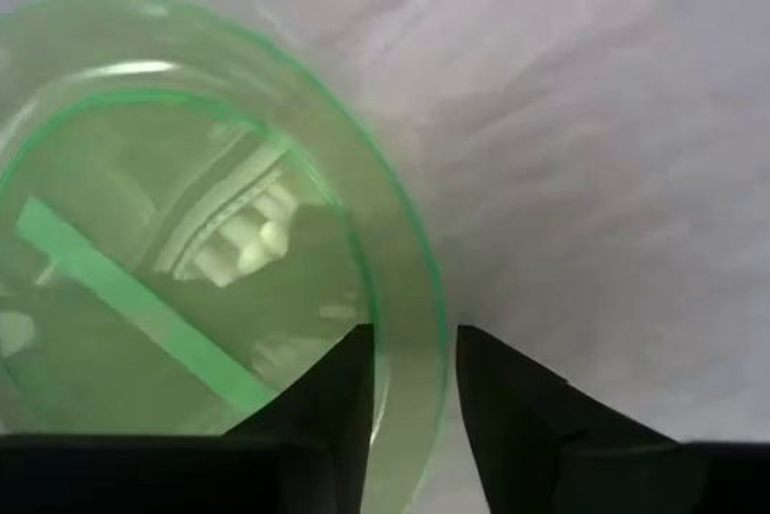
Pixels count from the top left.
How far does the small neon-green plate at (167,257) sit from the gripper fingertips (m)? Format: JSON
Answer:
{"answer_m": 0.072}
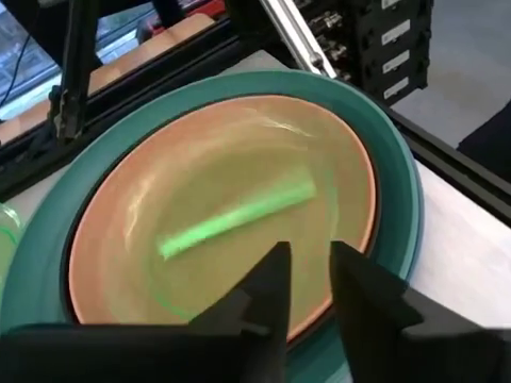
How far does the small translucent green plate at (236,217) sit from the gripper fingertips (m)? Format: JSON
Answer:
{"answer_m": 0.122}
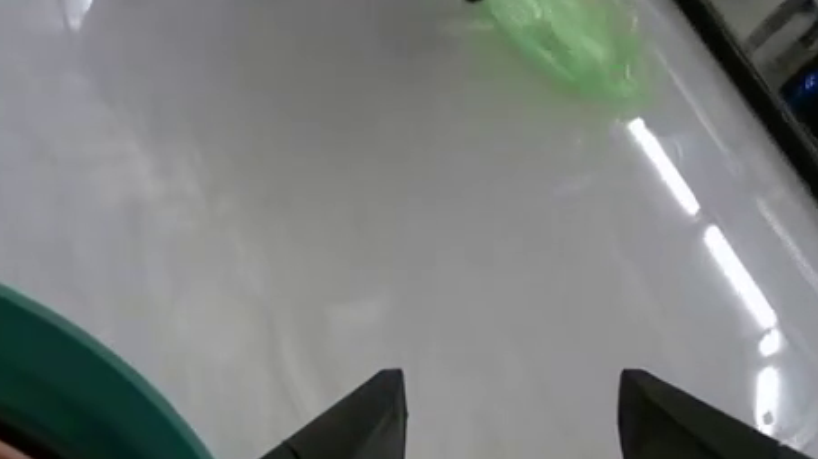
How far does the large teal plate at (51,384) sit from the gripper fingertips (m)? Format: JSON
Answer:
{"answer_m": 0.125}
